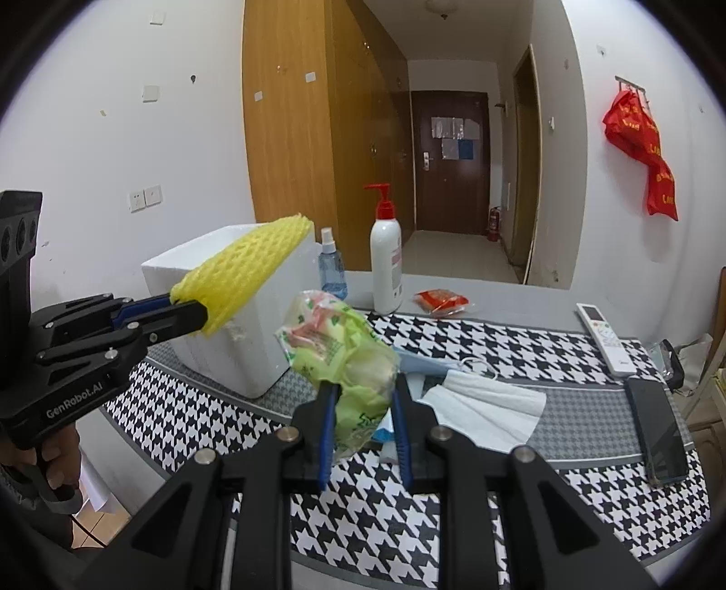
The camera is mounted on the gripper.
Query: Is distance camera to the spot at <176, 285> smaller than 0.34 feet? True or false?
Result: False
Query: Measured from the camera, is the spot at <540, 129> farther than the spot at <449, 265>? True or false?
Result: False
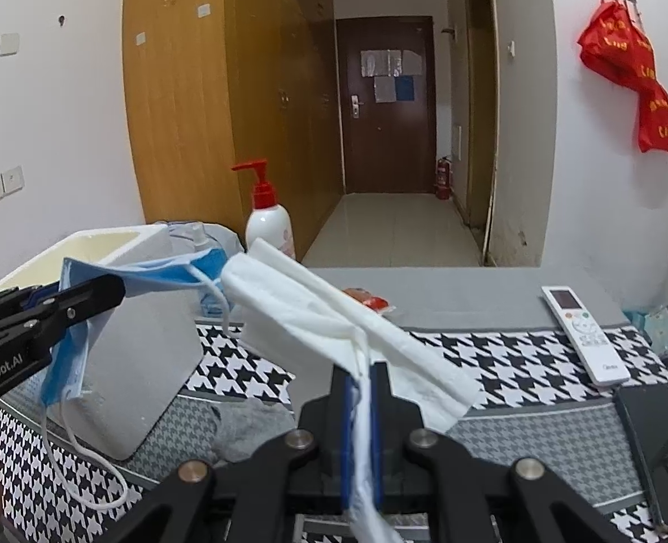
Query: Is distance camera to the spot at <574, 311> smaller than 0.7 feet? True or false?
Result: False
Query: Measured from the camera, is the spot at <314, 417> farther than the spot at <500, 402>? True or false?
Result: False
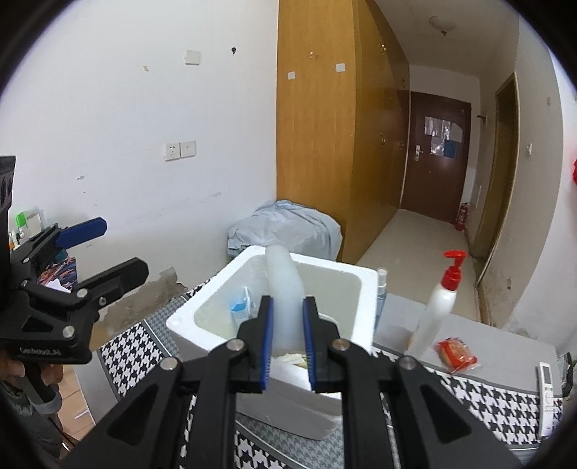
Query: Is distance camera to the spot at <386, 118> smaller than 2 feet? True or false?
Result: False
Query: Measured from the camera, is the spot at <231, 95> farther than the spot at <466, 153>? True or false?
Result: False
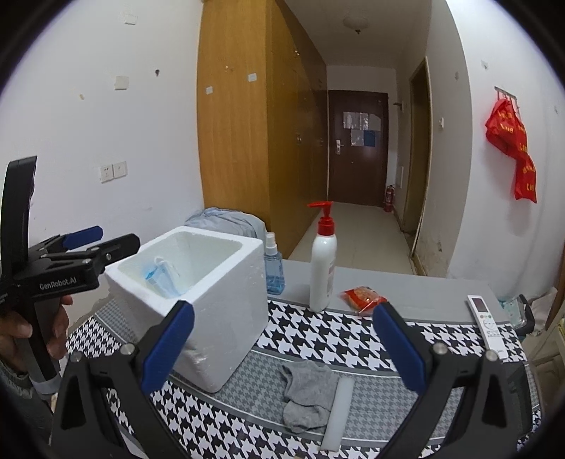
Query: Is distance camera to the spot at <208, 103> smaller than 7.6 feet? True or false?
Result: True
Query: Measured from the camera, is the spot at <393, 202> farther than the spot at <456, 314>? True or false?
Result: True
